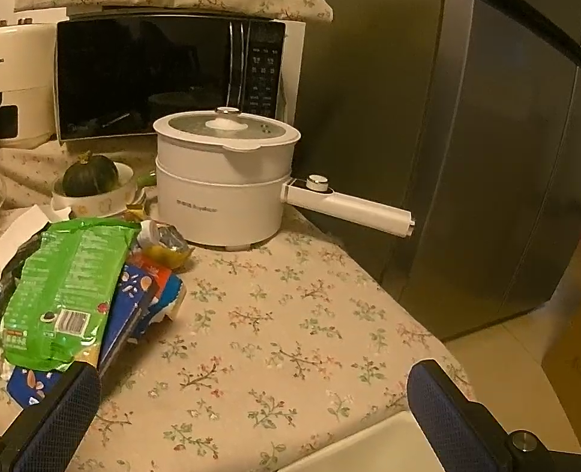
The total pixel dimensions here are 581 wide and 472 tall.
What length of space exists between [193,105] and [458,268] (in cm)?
63.7

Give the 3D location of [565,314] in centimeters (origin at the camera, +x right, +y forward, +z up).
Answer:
(108.0, 112.4, -27.9)

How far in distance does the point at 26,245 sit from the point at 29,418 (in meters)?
0.388

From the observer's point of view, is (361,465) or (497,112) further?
(497,112)

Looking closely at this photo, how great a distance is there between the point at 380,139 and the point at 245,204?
0.339m

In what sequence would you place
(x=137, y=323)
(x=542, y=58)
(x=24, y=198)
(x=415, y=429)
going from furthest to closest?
(x=24, y=198) → (x=542, y=58) → (x=415, y=429) → (x=137, y=323)

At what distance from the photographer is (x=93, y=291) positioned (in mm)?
308

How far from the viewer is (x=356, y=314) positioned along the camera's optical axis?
482mm

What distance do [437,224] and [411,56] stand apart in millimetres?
312

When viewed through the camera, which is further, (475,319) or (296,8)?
(475,319)

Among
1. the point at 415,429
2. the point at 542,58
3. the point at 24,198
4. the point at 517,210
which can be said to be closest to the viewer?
the point at 415,429

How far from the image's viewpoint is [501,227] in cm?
72.8

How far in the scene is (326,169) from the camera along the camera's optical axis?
3.063 ft

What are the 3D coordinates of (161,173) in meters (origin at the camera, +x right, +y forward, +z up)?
(-0.198, 0.543, 0.099)

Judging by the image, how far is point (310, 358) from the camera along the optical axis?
1.317 ft

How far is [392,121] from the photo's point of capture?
67.5 cm

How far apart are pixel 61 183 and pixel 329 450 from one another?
1.926 feet

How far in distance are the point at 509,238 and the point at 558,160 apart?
0.240 meters

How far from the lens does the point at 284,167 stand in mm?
561

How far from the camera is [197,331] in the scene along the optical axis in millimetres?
410

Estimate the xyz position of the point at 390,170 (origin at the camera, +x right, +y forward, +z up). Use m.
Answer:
(0.196, 0.699, 0.129)

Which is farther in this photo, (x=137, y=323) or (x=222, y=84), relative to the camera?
(x=222, y=84)

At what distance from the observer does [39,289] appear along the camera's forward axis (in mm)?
308
